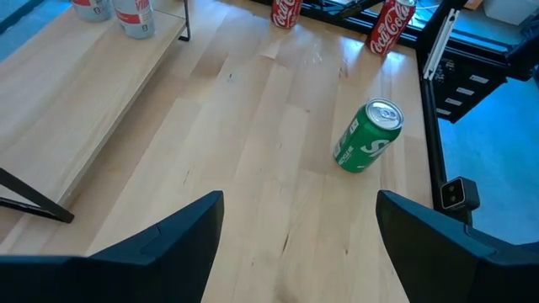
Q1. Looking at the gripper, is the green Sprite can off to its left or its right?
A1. Right.

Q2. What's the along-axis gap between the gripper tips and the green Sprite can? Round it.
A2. 0.26 m.

